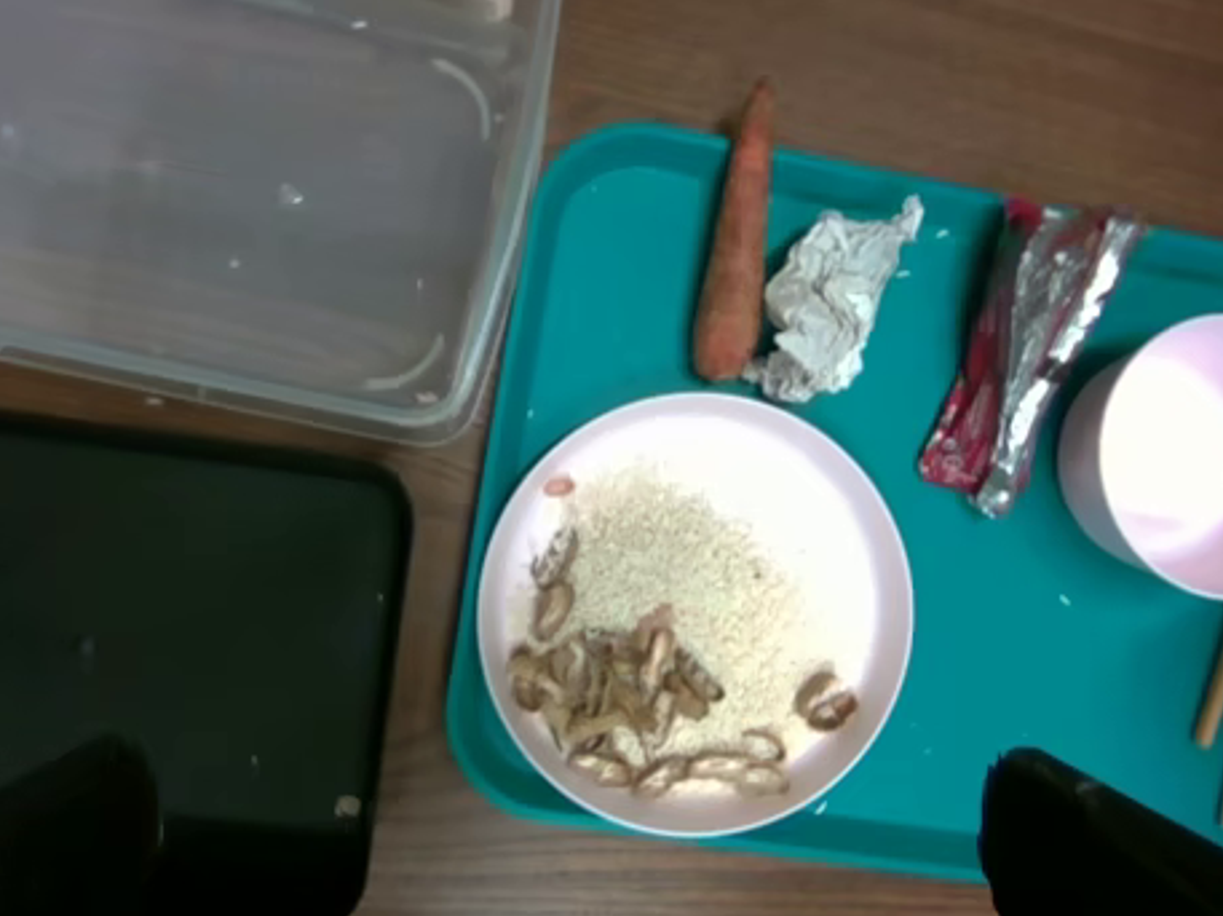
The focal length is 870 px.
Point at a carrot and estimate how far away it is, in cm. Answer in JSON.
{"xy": [726, 320], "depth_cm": 36.3}
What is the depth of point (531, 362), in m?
0.379
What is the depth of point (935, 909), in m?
0.397
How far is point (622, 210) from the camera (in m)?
0.388
